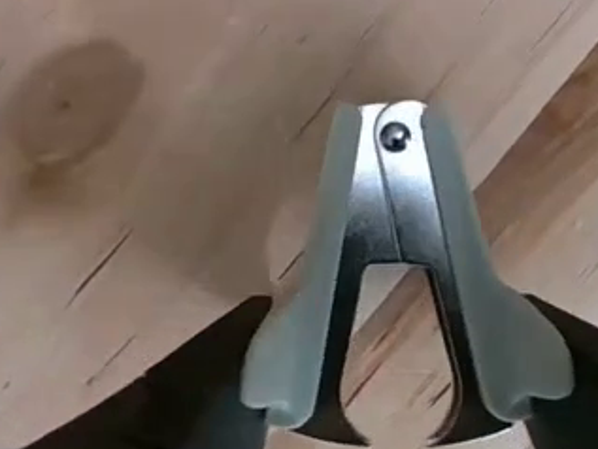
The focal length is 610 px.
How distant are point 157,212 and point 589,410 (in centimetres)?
7.6

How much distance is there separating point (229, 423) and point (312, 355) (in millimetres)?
14

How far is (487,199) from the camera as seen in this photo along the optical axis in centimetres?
11.0

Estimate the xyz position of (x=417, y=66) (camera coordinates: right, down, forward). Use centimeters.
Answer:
(2.1, -2.7, 10.4)

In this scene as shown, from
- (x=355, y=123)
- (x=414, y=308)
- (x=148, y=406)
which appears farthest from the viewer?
(x=414, y=308)

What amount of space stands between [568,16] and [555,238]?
0.040 metres

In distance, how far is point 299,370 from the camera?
0.084m

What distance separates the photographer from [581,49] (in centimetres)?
10.4

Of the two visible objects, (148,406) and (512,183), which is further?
(512,183)

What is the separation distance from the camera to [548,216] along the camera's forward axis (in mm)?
111

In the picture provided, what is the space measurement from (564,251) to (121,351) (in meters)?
0.086

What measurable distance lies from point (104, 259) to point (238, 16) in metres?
0.049

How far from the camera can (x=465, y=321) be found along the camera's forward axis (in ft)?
0.283

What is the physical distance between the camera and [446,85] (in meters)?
0.105

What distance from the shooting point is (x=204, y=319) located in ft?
0.381

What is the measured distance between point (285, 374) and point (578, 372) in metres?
0.039

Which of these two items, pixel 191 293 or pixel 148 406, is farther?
pixel 191 293

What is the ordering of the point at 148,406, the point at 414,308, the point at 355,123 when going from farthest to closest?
the point at 414,308 > the point at 355,123 > the point at 148,406

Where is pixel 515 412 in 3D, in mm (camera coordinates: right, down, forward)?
(30, 26, 83)

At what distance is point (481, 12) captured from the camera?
10.2 cm

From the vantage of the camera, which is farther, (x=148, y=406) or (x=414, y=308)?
(x=414, y=308)

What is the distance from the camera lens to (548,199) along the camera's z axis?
0.110m

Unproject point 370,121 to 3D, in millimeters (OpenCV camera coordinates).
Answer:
(11, -16, 94)
